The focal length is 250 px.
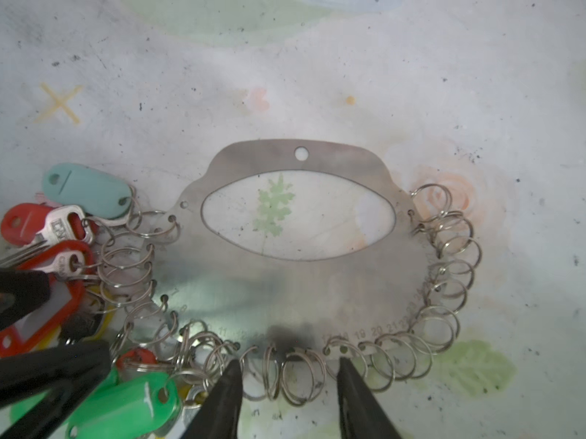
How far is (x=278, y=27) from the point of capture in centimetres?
17.2

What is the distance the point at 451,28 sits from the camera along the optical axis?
18.5cm

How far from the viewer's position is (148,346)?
0.413 ft

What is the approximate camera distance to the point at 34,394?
7.4 centimetres

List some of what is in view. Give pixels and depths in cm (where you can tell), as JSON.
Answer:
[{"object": "bench", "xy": [515, 113], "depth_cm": 17.5}, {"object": "keyring", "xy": [287, 289]}]

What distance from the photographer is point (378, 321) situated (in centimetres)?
13.9

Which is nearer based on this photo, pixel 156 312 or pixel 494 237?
pixel 156 312

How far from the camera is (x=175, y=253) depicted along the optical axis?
0.136m

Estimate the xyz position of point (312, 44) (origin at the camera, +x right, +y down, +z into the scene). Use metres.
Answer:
(0.013, -0.110, 0.172)

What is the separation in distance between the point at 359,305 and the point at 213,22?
193 millimetres

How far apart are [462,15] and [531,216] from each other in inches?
5.62

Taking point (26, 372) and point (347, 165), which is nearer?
point (26, 372)

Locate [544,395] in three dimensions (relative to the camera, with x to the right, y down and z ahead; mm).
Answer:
(145, 94, 139)

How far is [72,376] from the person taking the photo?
83 mm

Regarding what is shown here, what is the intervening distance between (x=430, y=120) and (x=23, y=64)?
10.06 inches

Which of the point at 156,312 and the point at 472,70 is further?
the point at 472,70

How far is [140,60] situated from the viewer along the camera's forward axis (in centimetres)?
15.8

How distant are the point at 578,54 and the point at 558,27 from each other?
0.93 inches
